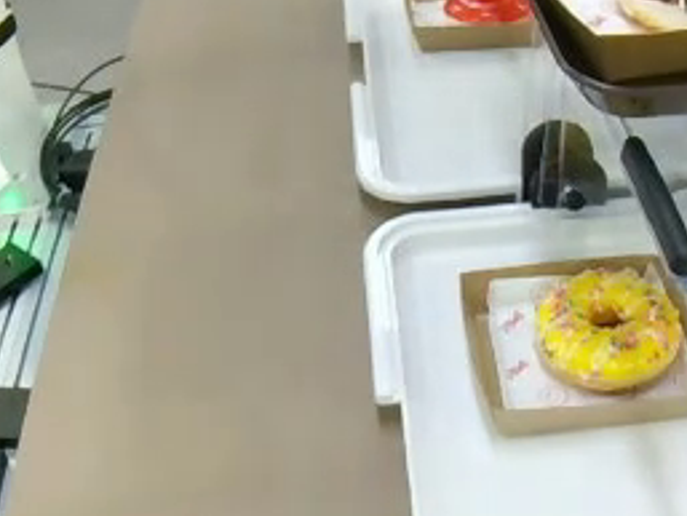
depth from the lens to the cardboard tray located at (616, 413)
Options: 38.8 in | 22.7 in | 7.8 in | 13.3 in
22.7 in
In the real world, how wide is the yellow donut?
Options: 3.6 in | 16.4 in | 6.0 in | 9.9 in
3.6 in
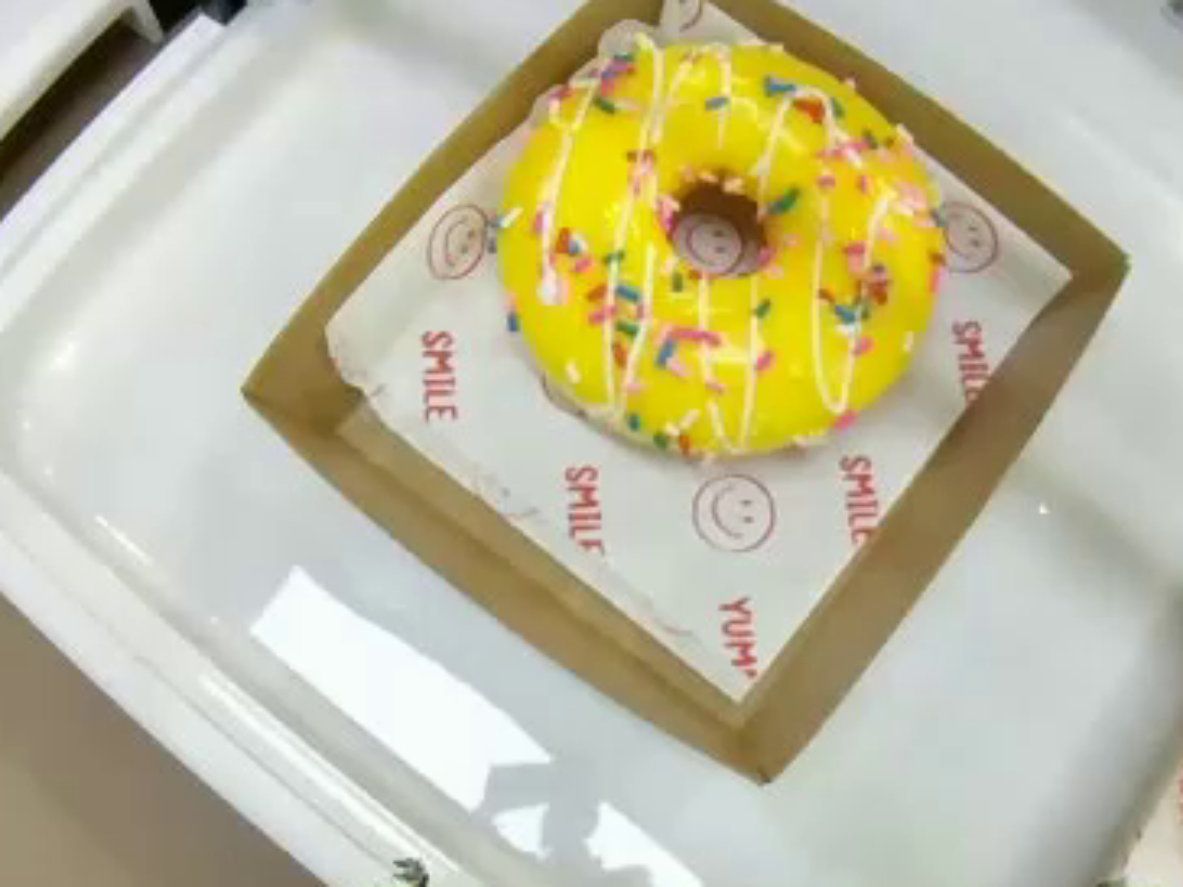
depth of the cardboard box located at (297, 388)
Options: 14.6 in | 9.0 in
9.0 in
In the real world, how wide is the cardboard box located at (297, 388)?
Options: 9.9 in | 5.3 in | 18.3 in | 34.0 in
5.3 in
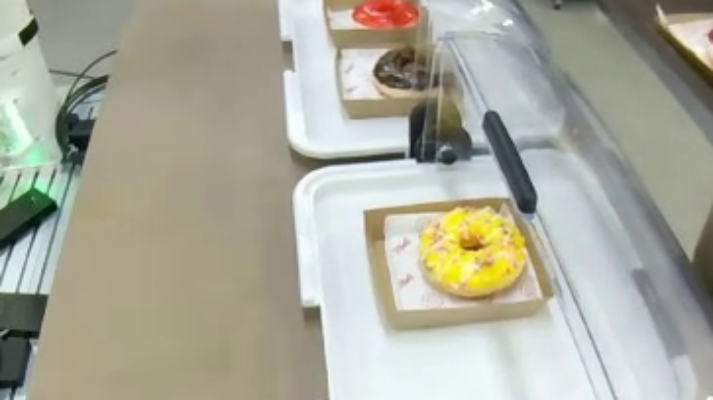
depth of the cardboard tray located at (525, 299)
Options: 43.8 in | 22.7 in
22.7 in
